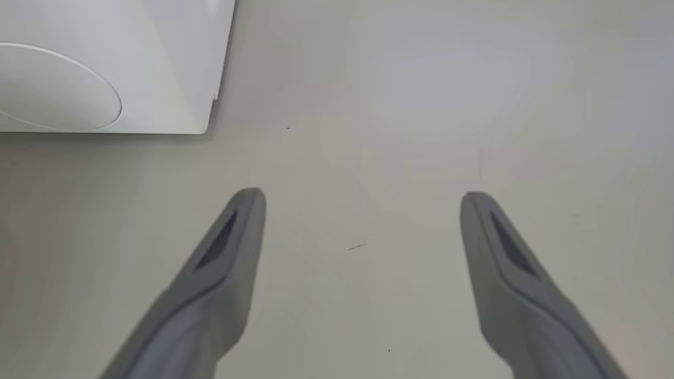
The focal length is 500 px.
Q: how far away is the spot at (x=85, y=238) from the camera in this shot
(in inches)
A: 15.3 in
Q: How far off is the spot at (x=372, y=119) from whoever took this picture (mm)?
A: 430 mm
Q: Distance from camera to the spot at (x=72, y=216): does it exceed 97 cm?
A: no
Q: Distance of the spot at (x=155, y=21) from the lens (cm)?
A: 29.1 cm
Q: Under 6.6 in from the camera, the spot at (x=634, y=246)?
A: no
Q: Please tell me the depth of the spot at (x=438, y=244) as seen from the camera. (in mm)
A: 382 mm
